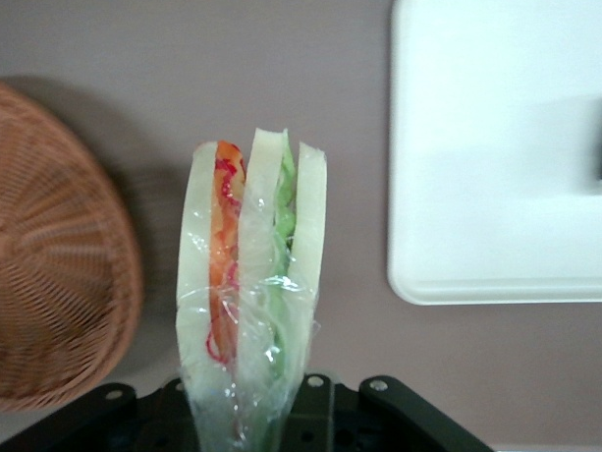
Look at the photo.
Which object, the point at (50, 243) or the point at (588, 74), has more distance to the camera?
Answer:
point at (50, 243)
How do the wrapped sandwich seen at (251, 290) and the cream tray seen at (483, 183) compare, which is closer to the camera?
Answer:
wrapped sandwich
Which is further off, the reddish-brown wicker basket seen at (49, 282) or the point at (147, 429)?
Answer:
reddish-brown wicker basket seen at (49, 282)
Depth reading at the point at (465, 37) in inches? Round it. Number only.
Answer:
11
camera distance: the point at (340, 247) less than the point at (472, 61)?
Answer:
no
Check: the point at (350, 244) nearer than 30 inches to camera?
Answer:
yes
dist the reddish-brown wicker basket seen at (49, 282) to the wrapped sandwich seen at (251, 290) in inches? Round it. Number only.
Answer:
13
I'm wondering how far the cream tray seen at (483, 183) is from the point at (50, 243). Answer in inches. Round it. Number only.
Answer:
15
